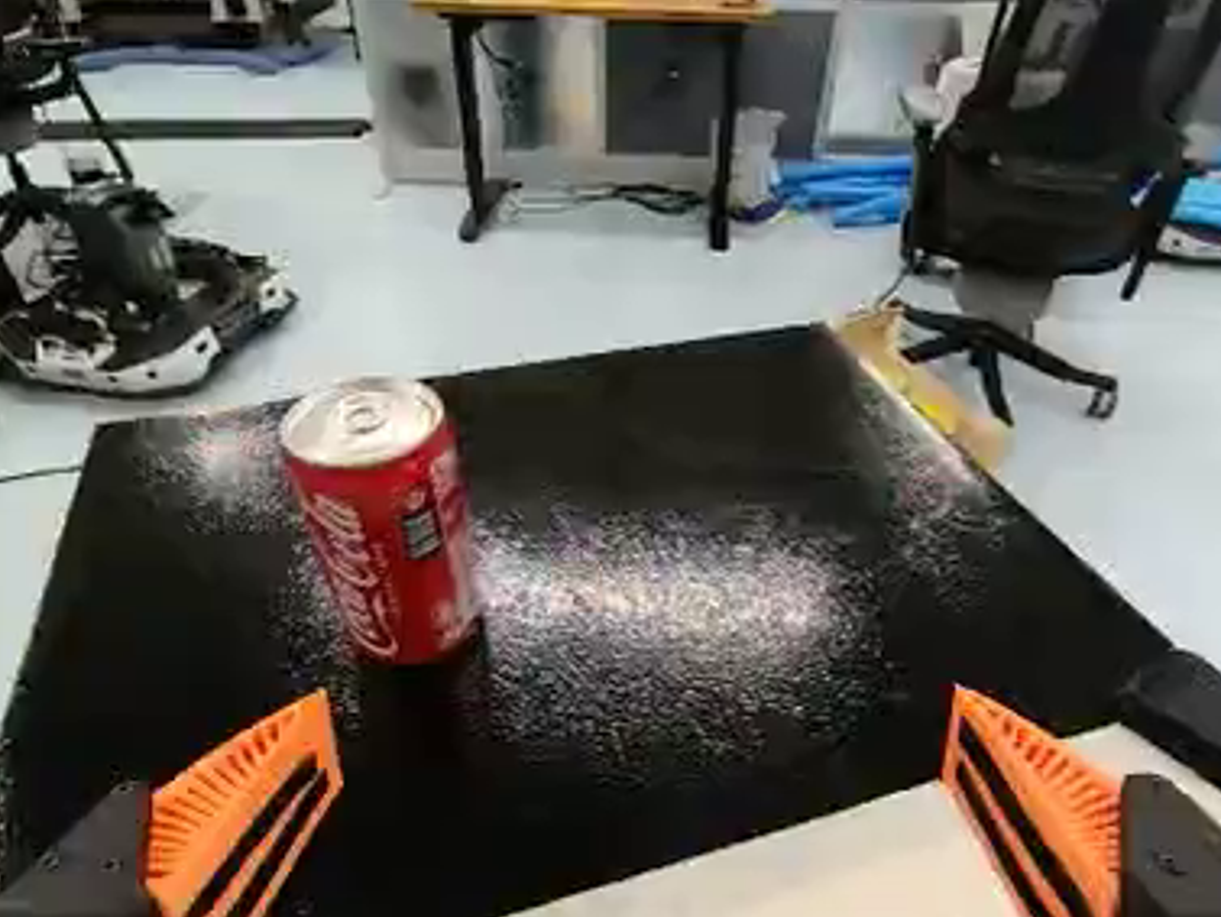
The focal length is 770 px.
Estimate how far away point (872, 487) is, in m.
0.411
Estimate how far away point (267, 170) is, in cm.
320.1
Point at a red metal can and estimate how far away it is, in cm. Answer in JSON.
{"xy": [393, 533], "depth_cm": 26.8}
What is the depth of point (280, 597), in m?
0.348
